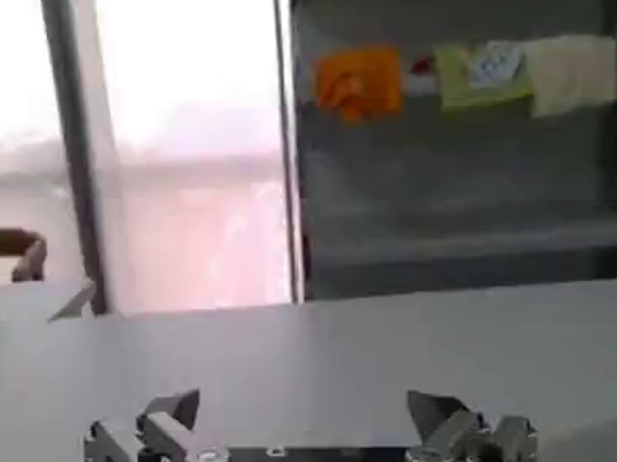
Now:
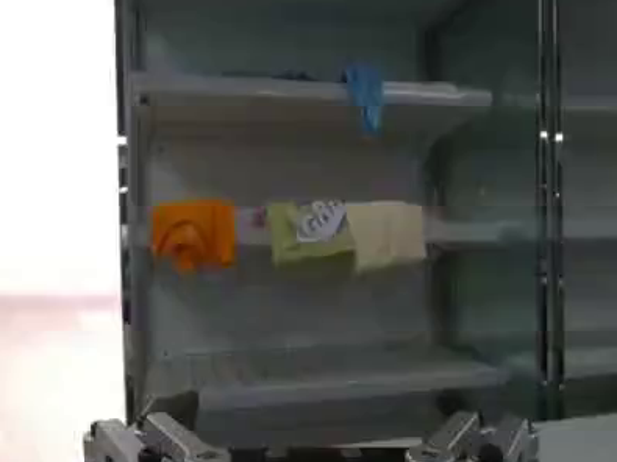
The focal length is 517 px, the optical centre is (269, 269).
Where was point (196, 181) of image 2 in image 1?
[343, 33]
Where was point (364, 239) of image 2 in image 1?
[545, 81]
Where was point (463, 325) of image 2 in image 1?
out of view
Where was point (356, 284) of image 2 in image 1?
[515, 139]
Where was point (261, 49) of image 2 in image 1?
out of view
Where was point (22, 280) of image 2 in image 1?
[173, 147]
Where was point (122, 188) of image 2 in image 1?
[293, 36]
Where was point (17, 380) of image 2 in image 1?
[176, 241]
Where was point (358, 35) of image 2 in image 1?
out of view
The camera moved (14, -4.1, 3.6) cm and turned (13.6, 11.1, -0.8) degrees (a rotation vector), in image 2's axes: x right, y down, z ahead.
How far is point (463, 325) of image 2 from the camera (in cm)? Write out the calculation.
In image 1: out of view, so can't triangulate
Depth by eye ~ 155.1 cm
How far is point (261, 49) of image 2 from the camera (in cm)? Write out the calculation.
In image 1: out of view, so can't triangulate
Depth by eye ~ 159.9 cm
